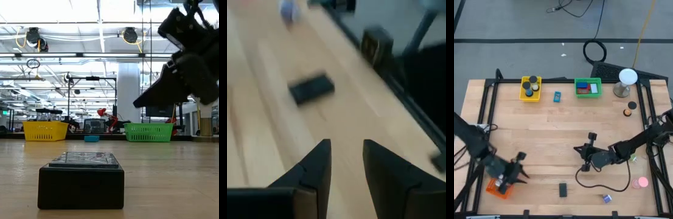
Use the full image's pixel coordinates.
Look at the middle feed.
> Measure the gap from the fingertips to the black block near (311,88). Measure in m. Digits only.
0.185
